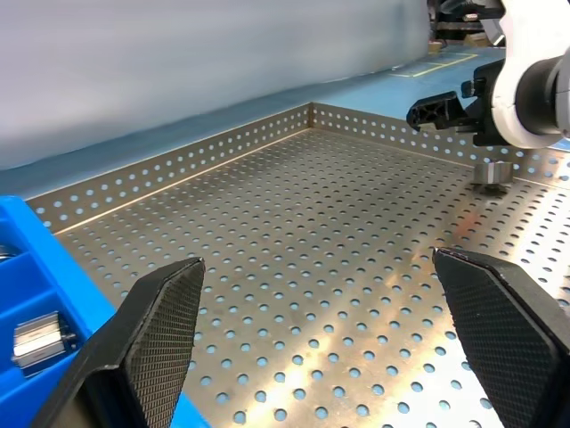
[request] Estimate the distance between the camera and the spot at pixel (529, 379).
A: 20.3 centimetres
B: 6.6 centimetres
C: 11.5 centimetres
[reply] B
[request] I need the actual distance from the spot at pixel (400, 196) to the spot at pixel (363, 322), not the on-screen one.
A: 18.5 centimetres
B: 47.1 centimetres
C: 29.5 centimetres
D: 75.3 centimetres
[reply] A
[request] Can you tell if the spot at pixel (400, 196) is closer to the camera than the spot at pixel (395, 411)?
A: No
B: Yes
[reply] A
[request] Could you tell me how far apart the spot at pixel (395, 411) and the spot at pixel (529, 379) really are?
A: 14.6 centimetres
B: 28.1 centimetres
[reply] A
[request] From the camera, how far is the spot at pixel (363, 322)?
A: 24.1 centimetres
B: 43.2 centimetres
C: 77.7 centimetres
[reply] A
